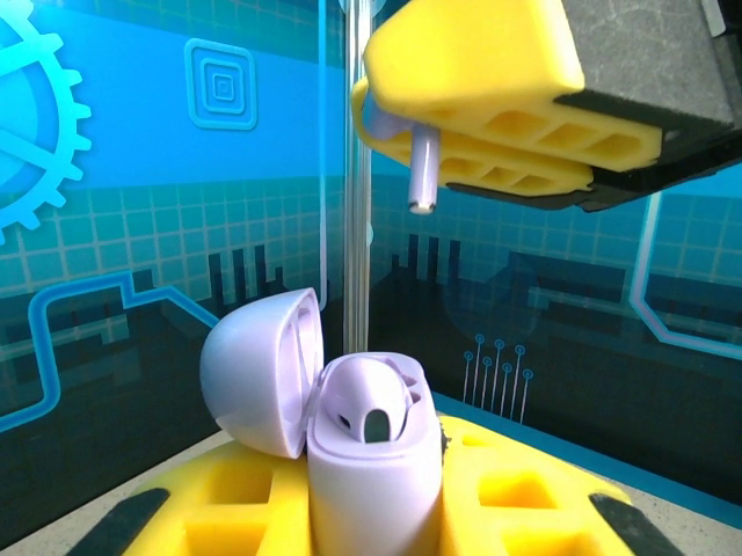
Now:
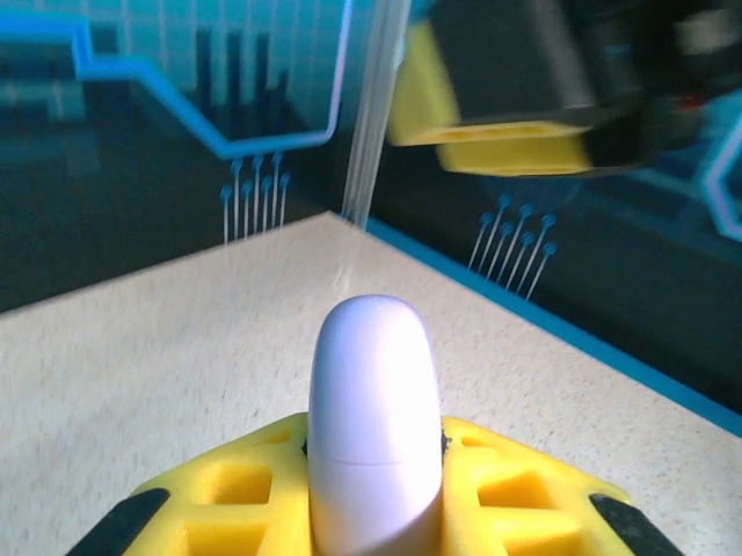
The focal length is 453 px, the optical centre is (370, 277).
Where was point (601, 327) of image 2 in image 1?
[591, 438]
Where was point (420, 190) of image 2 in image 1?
[407, 339]
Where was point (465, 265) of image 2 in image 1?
[460, 400]
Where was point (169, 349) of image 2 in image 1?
hidden
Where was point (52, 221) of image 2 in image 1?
[101, 427]
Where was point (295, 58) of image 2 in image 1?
[286, 256]
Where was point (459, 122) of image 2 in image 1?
moved
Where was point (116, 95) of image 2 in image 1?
[151, 316]
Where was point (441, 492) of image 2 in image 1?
on the gripper
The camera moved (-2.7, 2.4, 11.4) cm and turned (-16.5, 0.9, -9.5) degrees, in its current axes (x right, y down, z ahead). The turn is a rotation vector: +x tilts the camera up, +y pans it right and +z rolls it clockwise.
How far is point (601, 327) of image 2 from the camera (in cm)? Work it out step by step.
Same point in image 1: (591, 438)
Lens distortion: small
Without the rotation = (591, 438) rotated by (16.5, -0.9, 9.5) degrees = (551, 332)
Parallax in x = 551 - 601 = -50 px
Pixels from centre = 551 - 370 = 181 px
Depth = (focal length * move right - pixels from centre * move ahead) / parallax = (453 * (-2.7) - 181 * 11.4) / (-50) = (-1223.1 - 2063.4) / (-50) = -3286.5 / (-50) = 65.7 cm
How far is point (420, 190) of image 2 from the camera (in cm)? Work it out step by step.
Same point in image 1: (407, 339)
Lens distortion: small
Without the rotation = (407, 339) rotated by (16.5, -0.9, 9.5) degrees = (400, 213)
Parallax in y = 213 - 190 = 23 px
Pixels from centre = 213 - 277 = -64 px
Depth = (focal length * move down - pixels from centre * move ahead) / parallax = (453 * 2.4 - (-64) * 11.4) / 23 = (1087.2 - (-729.6)) / 23 = 1816.8 / 23 = 79.0 cm
